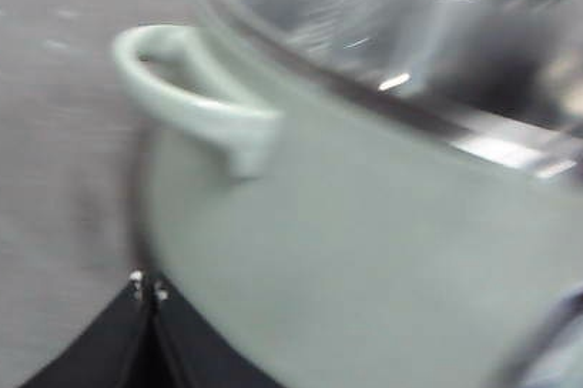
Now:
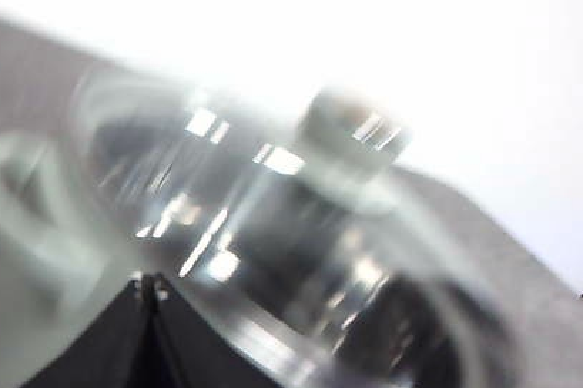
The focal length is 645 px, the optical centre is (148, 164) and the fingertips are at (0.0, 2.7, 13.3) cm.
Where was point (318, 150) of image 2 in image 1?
out of view
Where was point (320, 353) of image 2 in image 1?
[579, 145]
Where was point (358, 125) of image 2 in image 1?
out of view
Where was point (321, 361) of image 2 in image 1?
out of view
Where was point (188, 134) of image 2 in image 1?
out of view
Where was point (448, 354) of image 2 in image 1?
out of view
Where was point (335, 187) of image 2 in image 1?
out of view
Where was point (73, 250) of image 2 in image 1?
[241, 107]
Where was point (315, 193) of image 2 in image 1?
out of view
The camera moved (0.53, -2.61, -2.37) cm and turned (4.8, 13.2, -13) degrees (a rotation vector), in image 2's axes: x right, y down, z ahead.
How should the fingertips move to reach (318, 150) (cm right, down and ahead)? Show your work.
In image 1: out of view, so can't triangulate
Estimated depth ~ 28.8 cm
Right of the camera = (x - centre x) * depth / focal length = (318 - 148) * 28.8 / 645 = 7.6 cm
Down from the camera = (y - centre y) * depth / focal length = (150 - 164) * 28.8 / 645 = -0.6 cm
From the fingertips = (right, down, depth) - fingertips = (7.6, -0.6, 28.8) - (0.0, 2.7, 13.3) = (7.6, -3.3, 15.5) cm
If I closed now, would that point be between the fingertips? no
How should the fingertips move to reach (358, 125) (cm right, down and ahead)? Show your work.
In image 1: out of view, so can't triangulate
Estimated depth ~ 27.8 cm
Right of the camera = (x - centre x) * depth / focal length = (358 - 148) * 27.8 / 645 = 9.1 cm
Down from the camera = (y - centre y) * depth / focal length = (125 - 164) * 27.8 / 645 = -1.7 cm
From the fingertips = (right, down, depth) - fingertips = (9.1, -1.7, 27.8) - (0.0, 2.7, 13.3) = (9.1, -4.4, 14.5) cm
If I closed now, would that point be between the fingertips? no
